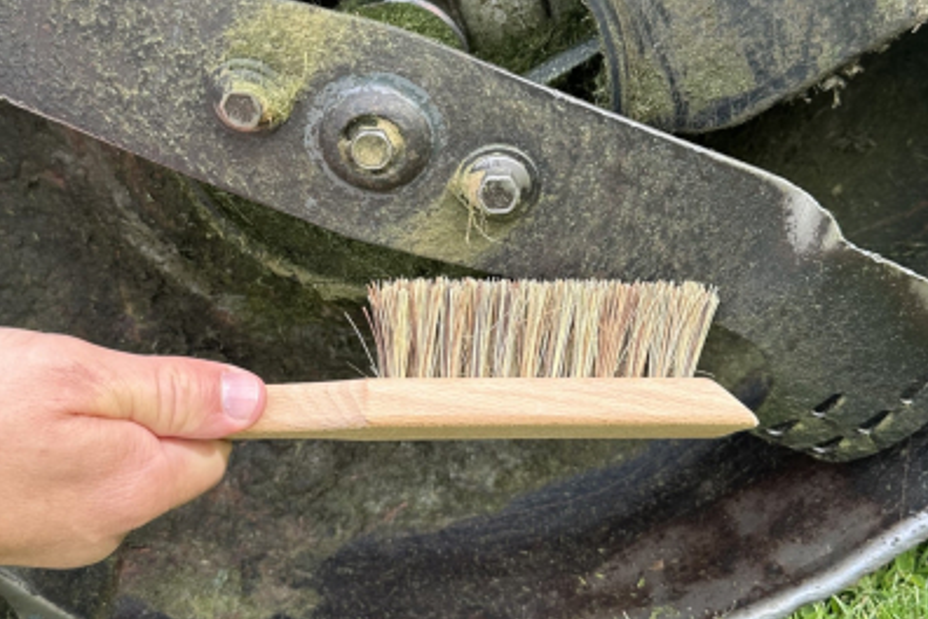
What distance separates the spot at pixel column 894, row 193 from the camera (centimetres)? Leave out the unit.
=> 83.1
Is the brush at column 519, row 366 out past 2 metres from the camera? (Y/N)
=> N.
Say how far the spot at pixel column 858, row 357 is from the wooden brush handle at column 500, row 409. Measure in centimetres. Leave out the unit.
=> 14.2
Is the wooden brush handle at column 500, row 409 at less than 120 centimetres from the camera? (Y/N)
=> Y.
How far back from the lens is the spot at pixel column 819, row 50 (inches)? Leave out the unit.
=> 29.0
